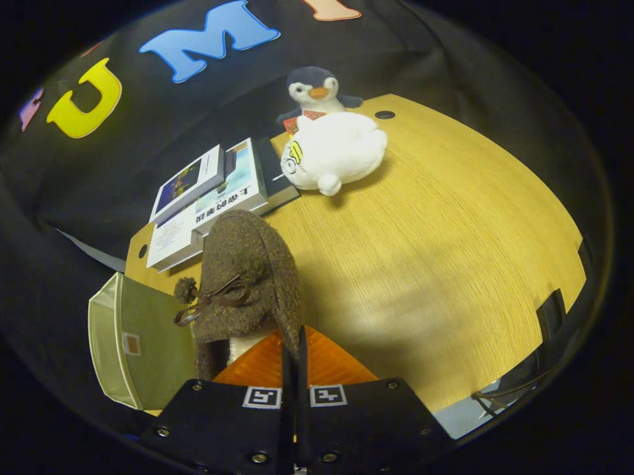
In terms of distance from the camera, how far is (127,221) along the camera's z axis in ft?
2.17

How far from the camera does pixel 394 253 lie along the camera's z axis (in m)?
0.29

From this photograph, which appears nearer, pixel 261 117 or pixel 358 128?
pixel 358 128

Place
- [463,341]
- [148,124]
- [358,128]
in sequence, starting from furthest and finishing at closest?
[148,124]
[358,128]
[463,341]

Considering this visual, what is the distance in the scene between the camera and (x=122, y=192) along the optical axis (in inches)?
22.03

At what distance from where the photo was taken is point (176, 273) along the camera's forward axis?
42.7 cm

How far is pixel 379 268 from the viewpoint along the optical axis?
29.1 centimetres

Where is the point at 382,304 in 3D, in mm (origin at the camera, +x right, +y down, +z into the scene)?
(88, 99, 262)

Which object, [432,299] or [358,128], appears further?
[358,128]

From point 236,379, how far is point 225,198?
0.38 meters

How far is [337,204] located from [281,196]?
4.26 inches

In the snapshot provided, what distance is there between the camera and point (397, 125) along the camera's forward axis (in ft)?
1.46

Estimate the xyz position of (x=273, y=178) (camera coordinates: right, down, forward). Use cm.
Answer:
(-8.4, -13.6, 41.3)

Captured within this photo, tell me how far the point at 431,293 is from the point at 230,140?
0.72 metres

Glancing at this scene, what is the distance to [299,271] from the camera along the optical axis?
0.33m

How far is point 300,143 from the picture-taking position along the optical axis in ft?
1.11

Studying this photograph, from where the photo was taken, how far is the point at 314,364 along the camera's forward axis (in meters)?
0.09

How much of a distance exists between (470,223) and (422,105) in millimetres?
513

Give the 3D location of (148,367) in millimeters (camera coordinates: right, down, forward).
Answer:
(-237, 215, 182)

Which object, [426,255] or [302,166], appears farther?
[302,166]

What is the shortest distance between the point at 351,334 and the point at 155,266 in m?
0.42

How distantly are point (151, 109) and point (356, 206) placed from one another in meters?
0.69

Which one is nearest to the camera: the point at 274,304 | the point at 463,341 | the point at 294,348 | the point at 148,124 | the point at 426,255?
the point at 294,348
